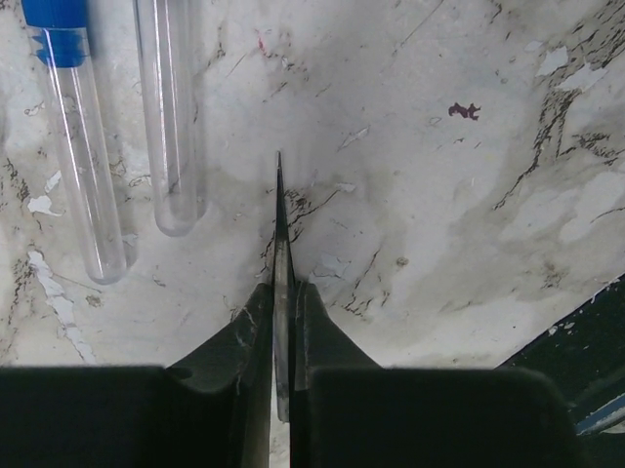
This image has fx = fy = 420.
What's the distance between pixel [165, 187] and pixel [73, 364], in cm? Reply in plain English.
Answer: It's about 8.9 centimetres.
Find the difference in distance from the camera, pixel [608, 335] versus pixel [586, 142]. In cm, please. Reply in plain English.
Answer: 4.1 centimetres farther.
Camera-to-pixel [165, 187] range, in cm? Reply in plain English.
Answer: I'd estimate 13.0 centimetres.
